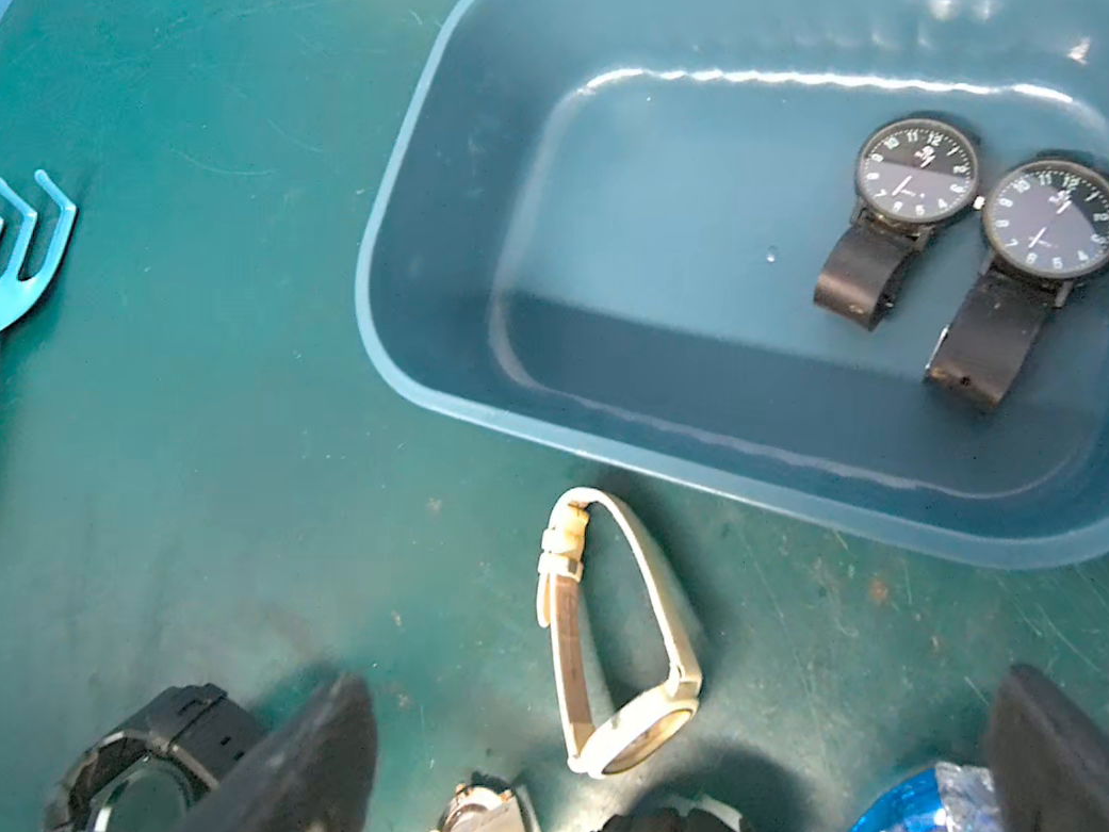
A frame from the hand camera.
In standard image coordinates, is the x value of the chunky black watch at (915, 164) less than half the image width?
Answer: no
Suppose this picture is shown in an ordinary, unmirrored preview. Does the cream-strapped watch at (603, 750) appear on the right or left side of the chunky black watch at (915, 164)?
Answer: left
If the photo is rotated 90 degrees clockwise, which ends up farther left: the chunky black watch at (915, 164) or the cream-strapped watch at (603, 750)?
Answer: the cream-strapped watch
